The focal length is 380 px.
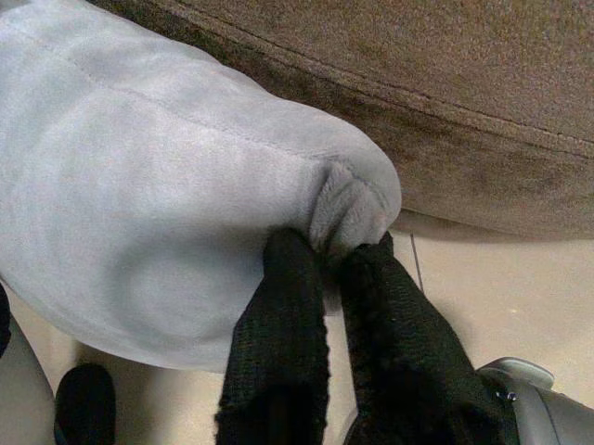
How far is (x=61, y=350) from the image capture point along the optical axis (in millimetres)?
493

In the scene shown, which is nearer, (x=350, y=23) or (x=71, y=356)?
(x=350, y=23)

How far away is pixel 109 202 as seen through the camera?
0.330 ft

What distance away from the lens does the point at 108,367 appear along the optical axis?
50.0 centimetres

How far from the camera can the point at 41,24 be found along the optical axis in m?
0.134

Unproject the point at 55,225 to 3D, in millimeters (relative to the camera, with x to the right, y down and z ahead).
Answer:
(-71, 2, 111)

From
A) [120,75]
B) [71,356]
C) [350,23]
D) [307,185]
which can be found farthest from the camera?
[71,356]

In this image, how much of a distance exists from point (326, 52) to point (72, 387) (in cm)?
51.7

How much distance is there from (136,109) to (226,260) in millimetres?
50

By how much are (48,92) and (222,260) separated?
0.265 ft

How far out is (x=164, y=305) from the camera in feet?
0.369

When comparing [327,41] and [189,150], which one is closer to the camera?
[189,150]

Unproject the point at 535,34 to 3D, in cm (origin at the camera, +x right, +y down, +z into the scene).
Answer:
(9.0, -6.9, 14.2)

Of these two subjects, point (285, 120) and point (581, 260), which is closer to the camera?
point (285, 120)

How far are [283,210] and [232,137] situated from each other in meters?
0.024

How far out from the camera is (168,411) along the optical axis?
1.608 feet

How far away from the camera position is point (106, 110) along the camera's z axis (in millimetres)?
110

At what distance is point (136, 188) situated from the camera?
0.097 meters

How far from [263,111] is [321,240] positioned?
41 mm

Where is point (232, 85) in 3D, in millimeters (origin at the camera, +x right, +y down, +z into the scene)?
(-20, -41, 117)

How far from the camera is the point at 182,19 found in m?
0.146

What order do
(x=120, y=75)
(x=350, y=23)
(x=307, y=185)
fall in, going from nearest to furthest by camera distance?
(x=307, y=185), (x=120, y=75), (x=350, y=23)

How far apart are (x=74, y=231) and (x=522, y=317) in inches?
21.90
